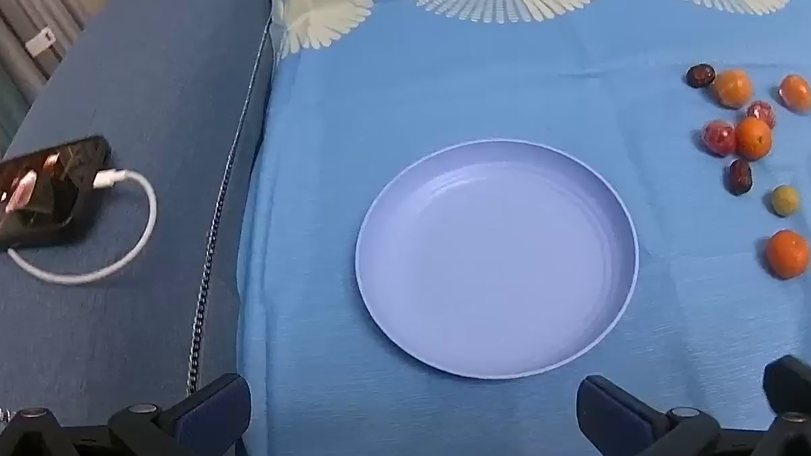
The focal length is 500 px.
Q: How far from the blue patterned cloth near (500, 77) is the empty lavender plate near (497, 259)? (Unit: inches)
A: approx 8.5 in
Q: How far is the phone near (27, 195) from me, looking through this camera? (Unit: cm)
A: Around 24.5 cm.
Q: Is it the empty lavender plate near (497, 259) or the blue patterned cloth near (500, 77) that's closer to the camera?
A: The empty lavender plate, it seems.
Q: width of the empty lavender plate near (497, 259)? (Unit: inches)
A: About 7.8 in, judging by the image.
